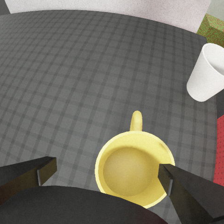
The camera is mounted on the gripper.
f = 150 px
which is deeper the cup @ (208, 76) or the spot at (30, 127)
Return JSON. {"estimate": "spot at (30, 127)"}
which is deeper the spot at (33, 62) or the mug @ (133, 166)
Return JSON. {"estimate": "spot at (33, 62)"}
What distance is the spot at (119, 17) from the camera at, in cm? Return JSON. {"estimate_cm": 37.1}
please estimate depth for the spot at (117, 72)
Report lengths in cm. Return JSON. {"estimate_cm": 28.7}
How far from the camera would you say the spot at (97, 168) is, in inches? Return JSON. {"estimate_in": 5.5}
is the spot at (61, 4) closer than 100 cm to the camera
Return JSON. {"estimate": true}
